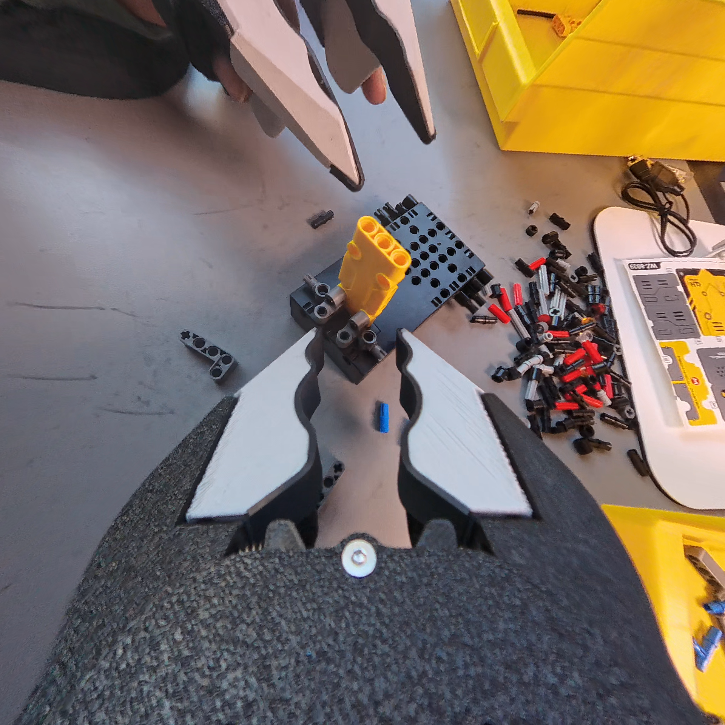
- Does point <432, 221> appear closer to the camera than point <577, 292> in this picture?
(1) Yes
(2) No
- (1)
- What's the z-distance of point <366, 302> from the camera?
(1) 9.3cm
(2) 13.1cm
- (2)
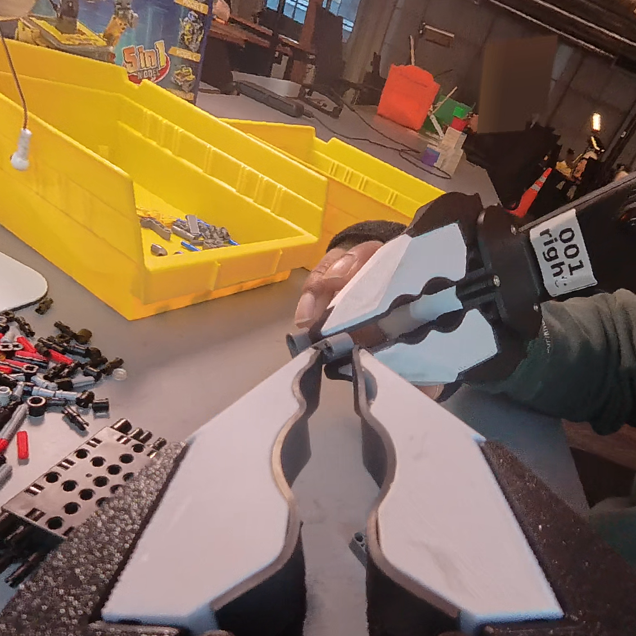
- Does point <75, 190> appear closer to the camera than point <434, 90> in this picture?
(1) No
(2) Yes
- (2)
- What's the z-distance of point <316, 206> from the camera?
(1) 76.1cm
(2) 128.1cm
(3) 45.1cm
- (3)
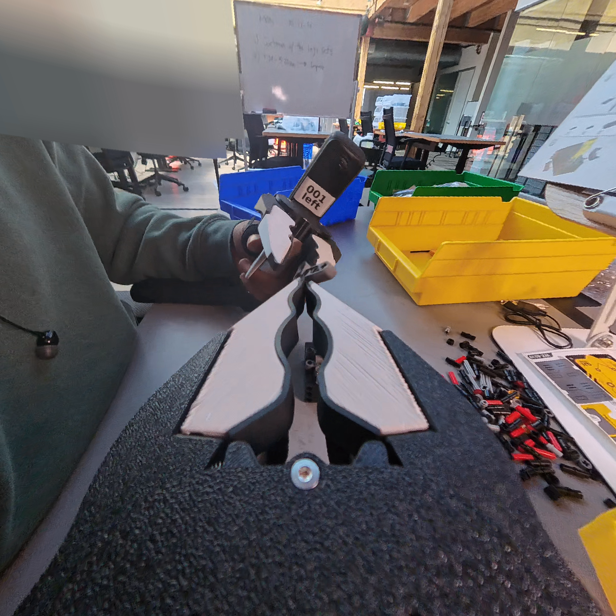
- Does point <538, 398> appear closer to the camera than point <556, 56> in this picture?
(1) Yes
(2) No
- (1)
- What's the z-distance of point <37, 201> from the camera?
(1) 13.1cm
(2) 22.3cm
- (2)
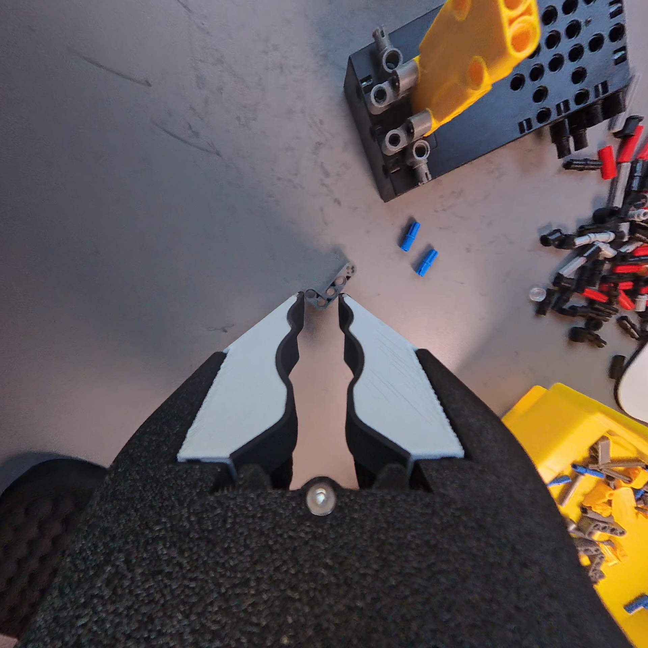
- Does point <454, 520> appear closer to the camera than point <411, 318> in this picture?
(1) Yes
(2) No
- (1)
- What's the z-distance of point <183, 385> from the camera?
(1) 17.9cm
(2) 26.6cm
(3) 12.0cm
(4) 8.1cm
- (4)
